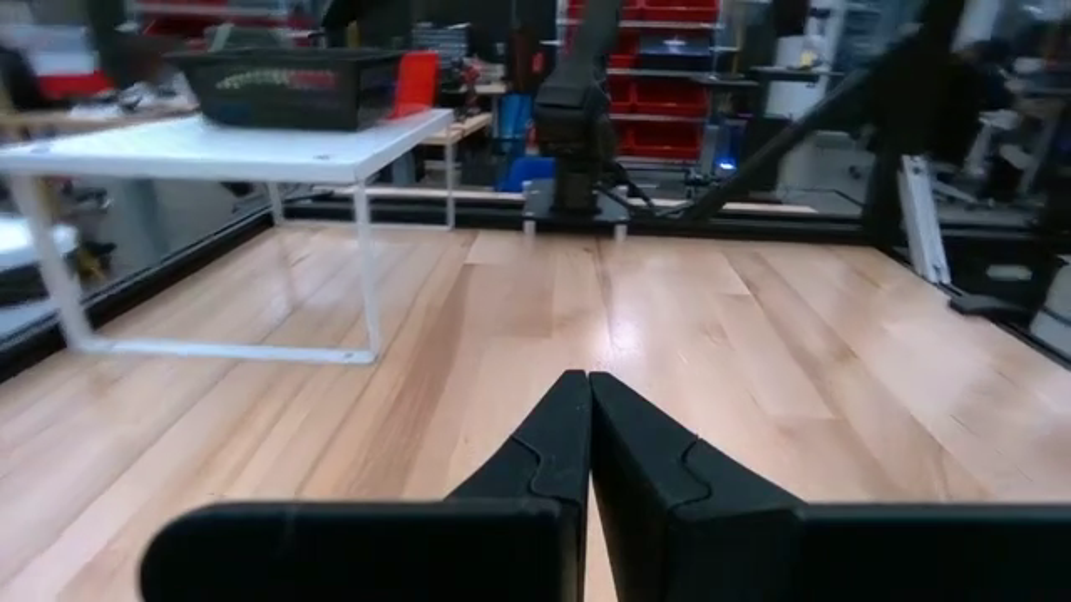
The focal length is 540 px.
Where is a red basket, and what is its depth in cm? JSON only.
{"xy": [666, 97], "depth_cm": 344.8}
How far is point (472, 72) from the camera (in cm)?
241.0
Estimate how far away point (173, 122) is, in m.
0.448
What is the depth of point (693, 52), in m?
3.370
